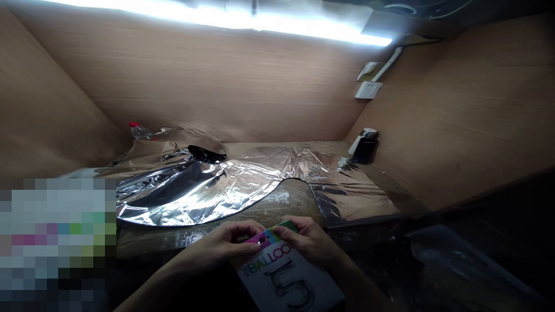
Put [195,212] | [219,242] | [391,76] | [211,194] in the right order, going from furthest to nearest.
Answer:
1. [391,76]
2. [211,194]
3. [195,212]
4. [219,242]

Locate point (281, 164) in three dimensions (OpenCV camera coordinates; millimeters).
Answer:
(3, 58, 616)

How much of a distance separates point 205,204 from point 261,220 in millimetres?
186

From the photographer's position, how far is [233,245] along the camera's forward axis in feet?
0.775

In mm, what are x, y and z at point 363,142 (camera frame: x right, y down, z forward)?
(403, -83, 663)

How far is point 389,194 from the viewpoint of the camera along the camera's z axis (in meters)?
0.534

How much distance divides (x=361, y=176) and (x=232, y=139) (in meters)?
0.683

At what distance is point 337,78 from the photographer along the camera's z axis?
0.581 meters

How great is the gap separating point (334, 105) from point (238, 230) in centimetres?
77.8

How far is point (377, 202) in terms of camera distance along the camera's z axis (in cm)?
48.0

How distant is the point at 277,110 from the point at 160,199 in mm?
640

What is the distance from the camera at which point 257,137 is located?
774 millimetres

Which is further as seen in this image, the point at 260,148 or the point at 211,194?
the point at 260,148

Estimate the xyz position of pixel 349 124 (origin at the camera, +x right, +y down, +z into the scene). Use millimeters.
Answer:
(411, -243, 808)

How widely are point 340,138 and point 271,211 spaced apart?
0.743 meters

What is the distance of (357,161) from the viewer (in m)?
0.673

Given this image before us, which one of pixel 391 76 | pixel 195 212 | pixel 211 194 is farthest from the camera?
pixel 391 76

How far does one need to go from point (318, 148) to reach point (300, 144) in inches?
4.35

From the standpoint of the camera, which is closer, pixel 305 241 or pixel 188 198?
pixel 305 241

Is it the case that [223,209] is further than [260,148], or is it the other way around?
[260,148]

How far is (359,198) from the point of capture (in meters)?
0.492

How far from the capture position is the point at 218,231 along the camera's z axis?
0.248 metres

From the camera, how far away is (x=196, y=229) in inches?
14.28
